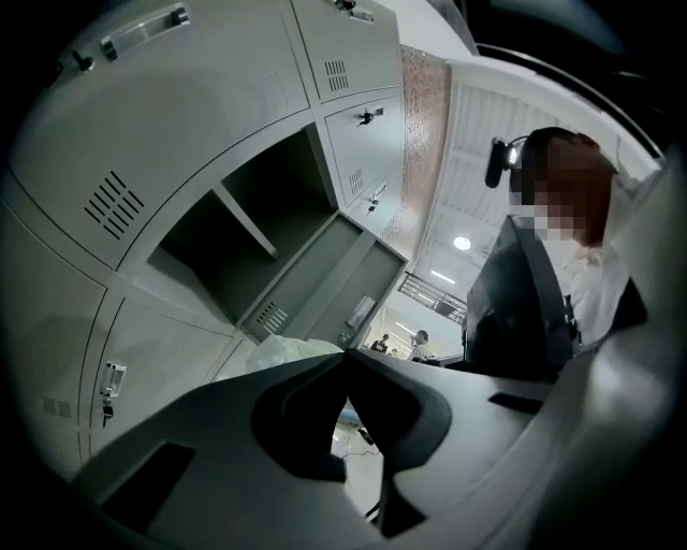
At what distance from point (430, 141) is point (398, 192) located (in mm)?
2175

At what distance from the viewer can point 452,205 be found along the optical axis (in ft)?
12.12

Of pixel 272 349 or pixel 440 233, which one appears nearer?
pixel 272 349

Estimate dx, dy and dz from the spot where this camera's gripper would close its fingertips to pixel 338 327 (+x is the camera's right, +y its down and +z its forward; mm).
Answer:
(-24, 79, 284)

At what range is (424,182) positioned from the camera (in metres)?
2.48

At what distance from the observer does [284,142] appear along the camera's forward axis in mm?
351

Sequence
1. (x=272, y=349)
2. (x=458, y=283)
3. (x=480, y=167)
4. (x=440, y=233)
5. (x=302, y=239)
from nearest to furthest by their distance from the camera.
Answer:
(x=272, y=349) → (x=302, y=239) → (x=480, y=167) → (x=440, y=233) → (x=458, y=283)

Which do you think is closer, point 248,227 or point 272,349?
point 272,349

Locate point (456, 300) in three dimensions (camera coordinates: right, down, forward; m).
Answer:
(3.826, 0.894, 4.885)

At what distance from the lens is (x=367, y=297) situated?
0.42 metres

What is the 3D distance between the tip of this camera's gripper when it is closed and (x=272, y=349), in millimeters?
107

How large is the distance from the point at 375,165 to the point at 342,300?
466mm

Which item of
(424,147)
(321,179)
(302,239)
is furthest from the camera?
(424,147)

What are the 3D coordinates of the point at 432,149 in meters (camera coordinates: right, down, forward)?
(1.408, -2.018, 2.057)

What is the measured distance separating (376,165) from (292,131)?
14.01 inches

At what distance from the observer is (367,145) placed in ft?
1.35

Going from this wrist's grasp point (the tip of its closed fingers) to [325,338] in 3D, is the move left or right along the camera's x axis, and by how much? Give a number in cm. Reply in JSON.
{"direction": "left", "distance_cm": 5.6}

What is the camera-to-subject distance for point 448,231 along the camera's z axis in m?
4.32

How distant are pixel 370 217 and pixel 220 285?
610mm

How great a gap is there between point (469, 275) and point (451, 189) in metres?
3.16

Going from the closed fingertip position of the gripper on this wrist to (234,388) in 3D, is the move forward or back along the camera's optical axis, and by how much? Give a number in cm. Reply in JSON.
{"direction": "back", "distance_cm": 5.8}

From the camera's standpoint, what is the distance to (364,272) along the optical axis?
0.44 m

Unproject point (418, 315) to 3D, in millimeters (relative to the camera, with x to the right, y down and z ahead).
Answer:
(2233, 1259, 4633)

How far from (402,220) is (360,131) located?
7.322 ft

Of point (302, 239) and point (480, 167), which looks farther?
point (480, 167)

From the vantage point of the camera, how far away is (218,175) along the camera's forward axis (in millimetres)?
186

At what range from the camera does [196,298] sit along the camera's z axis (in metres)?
0.30
